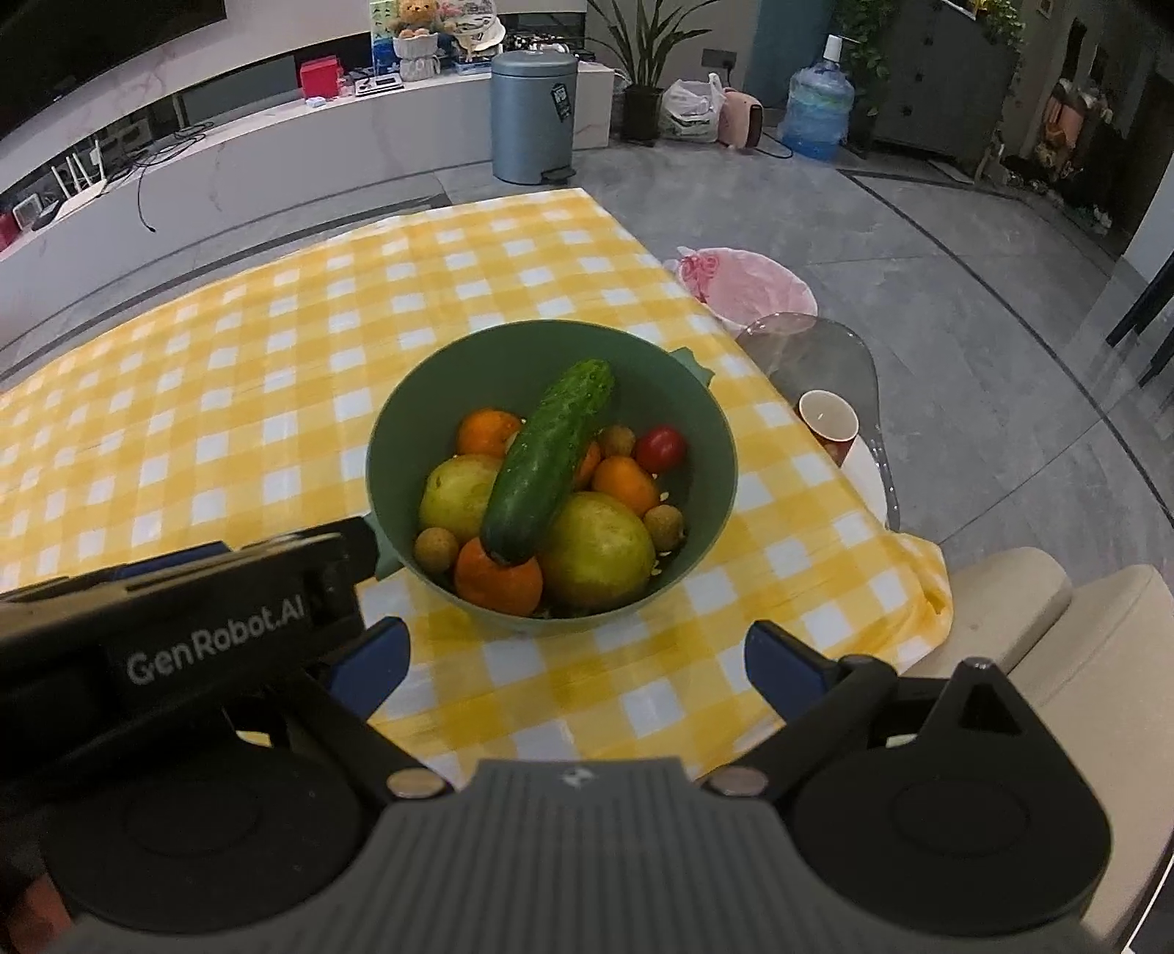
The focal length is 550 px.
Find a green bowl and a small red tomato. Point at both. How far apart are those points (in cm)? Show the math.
Green bowl: at (503, 365), depth ≈ 33.5 cm
Small red tomato: at (662, 448), depth ≈ 32.0 cm
Gap in the image plane ≈ 10.9 cm
Depth gap = 33.5 - 32.0 = 1.5 cm
Distance = √(gap in the image plane² + depth gap²) = √(10.9² + 1.5²) = 11.0 cm
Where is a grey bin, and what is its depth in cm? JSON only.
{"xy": [532, 97], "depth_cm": 119.6}
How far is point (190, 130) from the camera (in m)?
1.195
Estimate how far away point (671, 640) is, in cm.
30.0
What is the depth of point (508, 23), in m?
1.326
